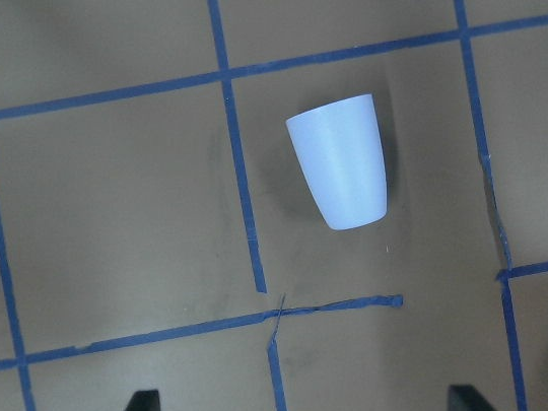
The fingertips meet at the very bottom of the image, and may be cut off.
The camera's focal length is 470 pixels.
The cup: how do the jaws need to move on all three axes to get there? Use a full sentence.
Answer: The displacement from the fingertips to the cup in the end-effector frame is 0.043 meters to the right, 0.110 meters up and 0.243 meters forward.
